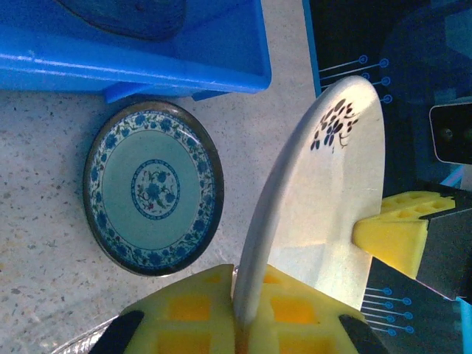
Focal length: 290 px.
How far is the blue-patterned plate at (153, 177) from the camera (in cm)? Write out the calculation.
Real size ≈ 14.5 cm
Edges: (153, 102), (153, 275)
Apparent size = 275 − 102 = 173 px
Distance from the camera = focal length × real size / apparent size = 290 × 14.5 / 173 = 24.3 cm
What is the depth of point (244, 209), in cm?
37.3
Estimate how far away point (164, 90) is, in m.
0.230
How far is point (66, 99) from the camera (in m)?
0.204
